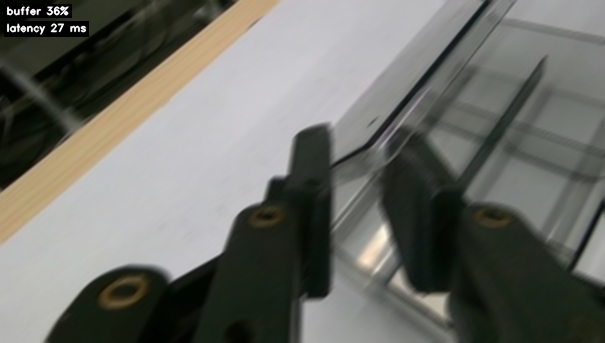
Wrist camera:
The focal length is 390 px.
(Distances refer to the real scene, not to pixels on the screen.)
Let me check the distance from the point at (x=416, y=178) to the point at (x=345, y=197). Around 15.7 cm, point to point.
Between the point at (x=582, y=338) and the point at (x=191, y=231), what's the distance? ~24.5 cm
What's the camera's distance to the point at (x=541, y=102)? Its depth is about 24.0 cm.
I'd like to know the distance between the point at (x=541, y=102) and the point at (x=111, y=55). Around 191.2 cm, point to point.
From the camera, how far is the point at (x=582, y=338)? The camera is 4.7 cm from the point at (x=582, y=338).
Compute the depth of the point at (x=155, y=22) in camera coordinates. It's roughly 186.9 cm from the lens.
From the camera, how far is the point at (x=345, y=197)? Its depth is about 24.3 cm.
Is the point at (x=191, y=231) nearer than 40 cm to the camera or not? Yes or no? Yes.
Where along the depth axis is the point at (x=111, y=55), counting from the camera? About 178.8 cm from the camera.
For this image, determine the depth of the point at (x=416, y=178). Roughly 8.7 cm from the viewpoint.
